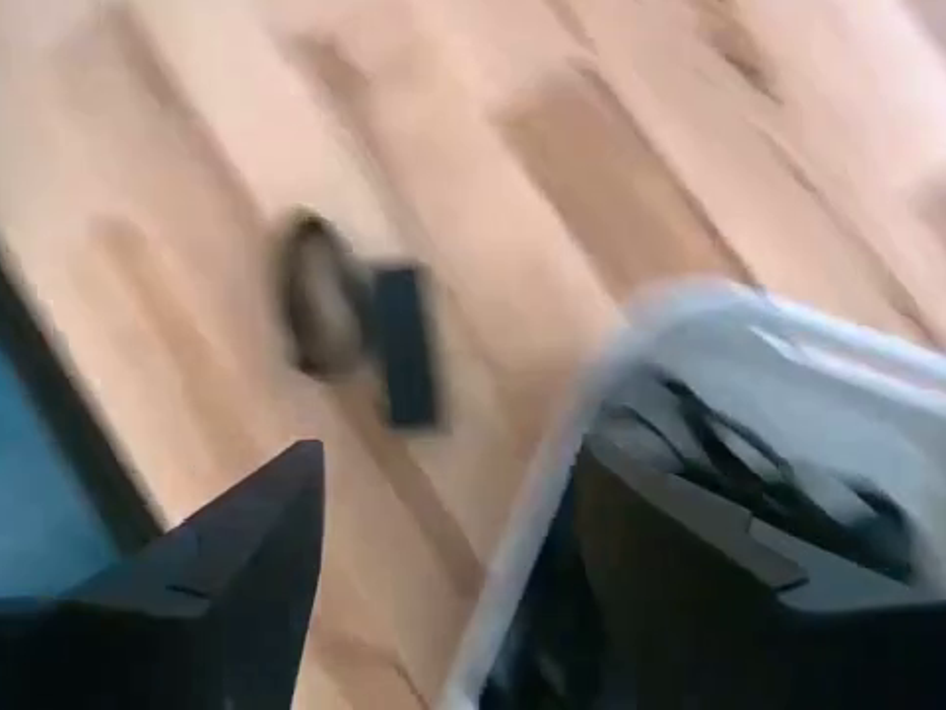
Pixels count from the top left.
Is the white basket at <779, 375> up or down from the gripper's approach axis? down
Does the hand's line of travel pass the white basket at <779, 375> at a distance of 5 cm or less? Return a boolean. false
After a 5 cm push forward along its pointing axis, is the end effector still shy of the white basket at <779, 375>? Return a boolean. true
